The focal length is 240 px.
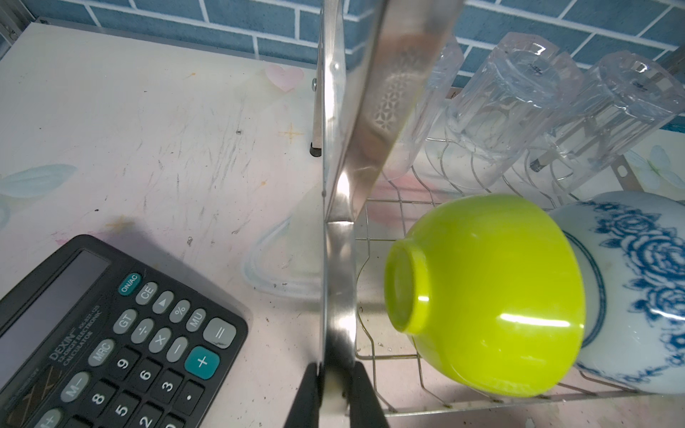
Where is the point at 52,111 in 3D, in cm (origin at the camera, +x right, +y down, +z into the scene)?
(-30.6, -12.7, 26.2)

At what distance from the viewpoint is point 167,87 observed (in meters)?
0.296

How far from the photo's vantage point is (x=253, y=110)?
30.2 cm

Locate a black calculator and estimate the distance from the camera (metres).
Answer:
(111, 334), 0.175 metres

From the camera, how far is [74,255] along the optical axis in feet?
0.579

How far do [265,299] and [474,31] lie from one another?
42.0 cm

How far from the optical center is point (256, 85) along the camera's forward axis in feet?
1.044

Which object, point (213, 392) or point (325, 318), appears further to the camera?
point (213, 392)

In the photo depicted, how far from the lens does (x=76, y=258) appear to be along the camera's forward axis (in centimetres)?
17.8

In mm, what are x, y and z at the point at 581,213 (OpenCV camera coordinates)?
(158, -12, 153)

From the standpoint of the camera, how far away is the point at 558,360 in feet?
0.300

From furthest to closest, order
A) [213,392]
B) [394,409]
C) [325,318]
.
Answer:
1. [394,409]
2. [213,392]
3. [325,318]

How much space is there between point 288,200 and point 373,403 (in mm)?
217

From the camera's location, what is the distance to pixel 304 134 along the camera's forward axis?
0.300 meters

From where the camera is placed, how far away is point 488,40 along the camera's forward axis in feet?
1.112

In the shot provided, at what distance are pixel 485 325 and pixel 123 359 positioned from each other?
0.752 feet

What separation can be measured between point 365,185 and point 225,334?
7.01 inches

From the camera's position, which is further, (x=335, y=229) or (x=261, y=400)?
(x=261, y=400)
